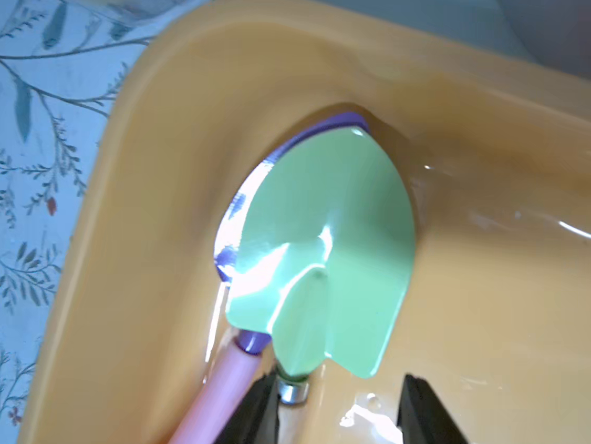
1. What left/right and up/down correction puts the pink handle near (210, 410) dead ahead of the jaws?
left: 61mm, down: 63mm
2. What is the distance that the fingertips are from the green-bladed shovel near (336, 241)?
62mm
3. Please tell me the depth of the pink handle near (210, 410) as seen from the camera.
159mm
